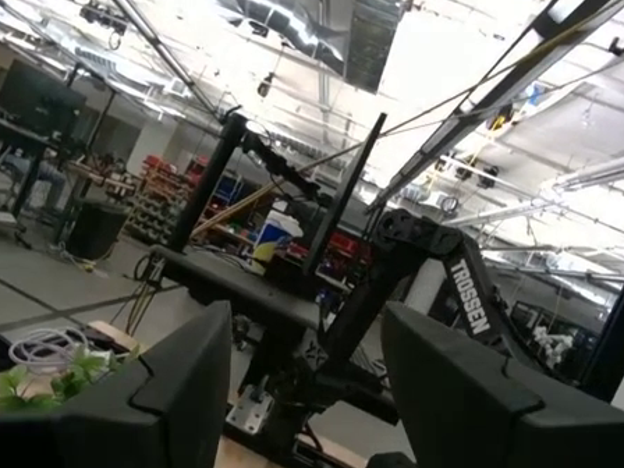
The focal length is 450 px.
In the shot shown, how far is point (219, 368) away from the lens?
85mm

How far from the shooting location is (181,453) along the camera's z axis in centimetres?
6.3

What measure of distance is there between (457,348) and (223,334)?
0.142 feet

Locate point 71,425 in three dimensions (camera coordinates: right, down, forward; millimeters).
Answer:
(-19, 15, 34)

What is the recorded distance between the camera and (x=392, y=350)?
9.9 centimetres

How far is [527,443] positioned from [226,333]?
55 millimetres

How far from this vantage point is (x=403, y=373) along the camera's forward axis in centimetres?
9.3

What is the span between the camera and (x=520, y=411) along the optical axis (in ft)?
0.200

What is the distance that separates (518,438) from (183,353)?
50 mm

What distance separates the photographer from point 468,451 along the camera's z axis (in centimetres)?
7.1

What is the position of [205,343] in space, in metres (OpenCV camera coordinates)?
(-0.019, 0.019, 0.078)

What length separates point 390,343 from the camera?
0.100 meters

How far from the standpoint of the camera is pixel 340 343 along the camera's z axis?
615 mm

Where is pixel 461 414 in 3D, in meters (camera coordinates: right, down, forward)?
(0.023, 0.028, 0.072)

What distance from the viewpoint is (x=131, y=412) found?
54 mm
